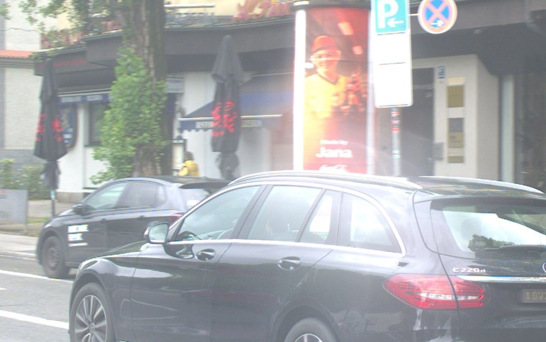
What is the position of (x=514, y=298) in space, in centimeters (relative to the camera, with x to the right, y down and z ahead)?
(119, 62, 734)

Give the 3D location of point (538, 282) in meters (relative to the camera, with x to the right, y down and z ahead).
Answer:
(1.32, 0.55, 7.40)

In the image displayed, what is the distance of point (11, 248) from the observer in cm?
2654

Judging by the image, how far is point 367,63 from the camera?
24.2 meters

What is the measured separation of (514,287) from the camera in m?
7.22

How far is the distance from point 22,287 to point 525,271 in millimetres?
12290

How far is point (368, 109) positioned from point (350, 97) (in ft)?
1.23

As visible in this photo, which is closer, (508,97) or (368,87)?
(368,87)

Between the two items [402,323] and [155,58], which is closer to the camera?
[402,323]

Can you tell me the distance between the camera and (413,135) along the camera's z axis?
109 ft

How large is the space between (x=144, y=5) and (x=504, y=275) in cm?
2187

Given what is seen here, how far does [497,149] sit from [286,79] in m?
7.25

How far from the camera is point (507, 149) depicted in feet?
99.6

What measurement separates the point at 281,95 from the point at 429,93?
341 cm

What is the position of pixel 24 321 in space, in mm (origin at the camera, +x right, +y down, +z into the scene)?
(-2440, 1462, 14540)

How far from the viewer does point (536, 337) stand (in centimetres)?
737

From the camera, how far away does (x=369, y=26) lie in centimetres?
2417

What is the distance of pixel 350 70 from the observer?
2411 cm

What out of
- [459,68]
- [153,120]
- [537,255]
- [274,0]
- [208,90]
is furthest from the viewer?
[208,90]

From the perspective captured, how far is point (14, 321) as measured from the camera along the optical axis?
47.2 ft

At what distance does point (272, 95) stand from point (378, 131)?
10.7m

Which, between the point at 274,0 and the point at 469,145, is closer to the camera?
the point at 469,145

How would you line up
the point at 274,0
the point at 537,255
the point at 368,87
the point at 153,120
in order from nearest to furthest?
the point at 537,255 → the point at 368,87 → the point at 153,120 → the point at 274,0
